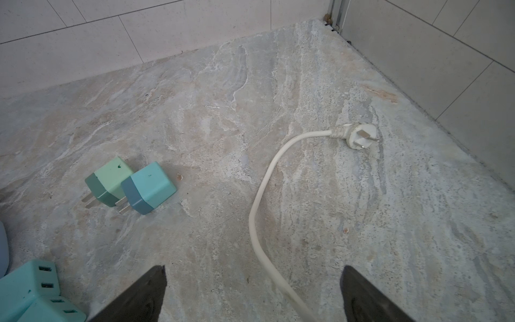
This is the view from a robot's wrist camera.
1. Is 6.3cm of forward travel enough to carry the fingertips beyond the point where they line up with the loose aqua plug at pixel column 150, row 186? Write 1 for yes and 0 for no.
0
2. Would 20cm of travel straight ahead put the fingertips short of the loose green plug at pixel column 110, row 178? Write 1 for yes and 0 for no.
0
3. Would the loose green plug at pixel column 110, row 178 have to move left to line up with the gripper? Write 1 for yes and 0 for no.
0
